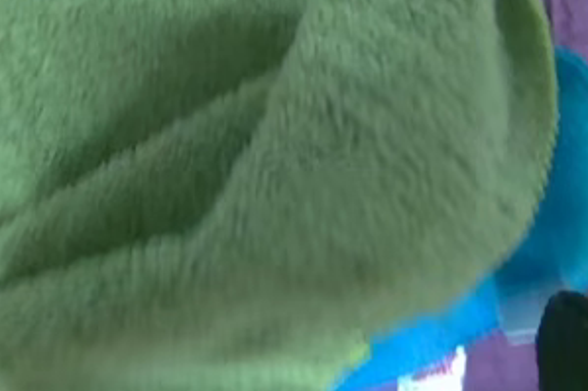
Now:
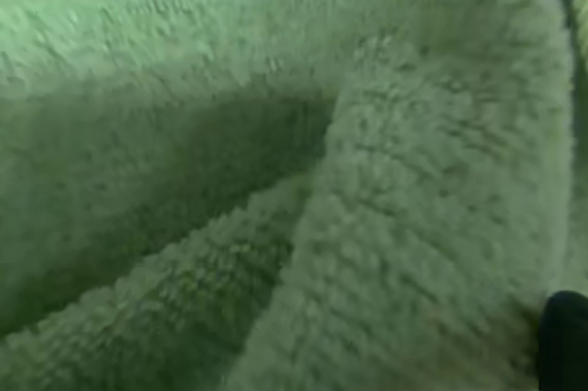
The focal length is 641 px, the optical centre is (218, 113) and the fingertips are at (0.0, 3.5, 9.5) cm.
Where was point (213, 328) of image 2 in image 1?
[209, 176]
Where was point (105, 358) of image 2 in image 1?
[128, 203]
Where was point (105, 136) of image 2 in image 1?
[126, 41]
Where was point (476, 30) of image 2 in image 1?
out of view
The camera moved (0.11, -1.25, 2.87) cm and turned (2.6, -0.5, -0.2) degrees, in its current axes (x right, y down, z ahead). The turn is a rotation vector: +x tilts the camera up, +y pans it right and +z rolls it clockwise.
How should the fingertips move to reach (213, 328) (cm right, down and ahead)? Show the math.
In image 1: (209, 176)
Lens distortion: small
Without the rotation = (209, 176) rotated by (-2.6, 0.5, 0.2) degrees = (214, 205)
Parallax in y = 205 - 328 = -123 px
Pixels from centre = 205 - 113 = 92 px
Depth = (focal length · move down - pixels from centre · move ahead) / parallax = (641 · (-1.25) - 92 · 2.87) / (-123) = (-801.25 - 264.04) / (-123) = -1065.29 / (-123) = 8.7 cm
Right of the camera = (x - centre x) · depth / focal length = (213 - 218) · 8.7 / 641 = -0.1 cm
Down from the camera = (y - centre y) · depth / focal length = (328 - 113) · 8.7 / 641 = 2.9 cm
From the fingertips = (right, down, depth) - fingertips = (-0.1, 2.9, 8.7) - (0.0, 3.5, 9.5) = (-0.1, -0.6, -0.8) cm
Would closing now pinch that exact spot? yes
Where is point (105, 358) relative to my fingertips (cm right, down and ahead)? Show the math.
In image 1: (128, 203)
Lens distortion: small
Without the rotation = (128, 203) rotated by (-2.6, 0.5, 0.2) degrees = (133, 232)
Parallax in y = 232 - 358 = -126 px
Pixels from centre = 232 - 113 = 119 px
Depth = (focal length · move down - pixels from centre · move ahead) / parallax = (641 · (-1.25) - 119 · 2.87) / (-126) = (-801.25 - 341.53) / (-126) = -1142.78 / (-126) = 9.1 cm
Right of the camera = (x - centre x) · depth / focal length = (105 - 218) · 9.1 / 641 = -1.6 cm
Down from the camera = (y - centre y) · depth / focal length = (358 - 113) · 9.1 / 641 = 3.5 cm
From the fingertips = (right, down, depth) - fingertips = (-1.6, 3.5, 9.1) - (0.0, 3.5, 9.5) = (-1.6, 0.0, -0.4) cm
Would closing now pinch that exact spot? yes
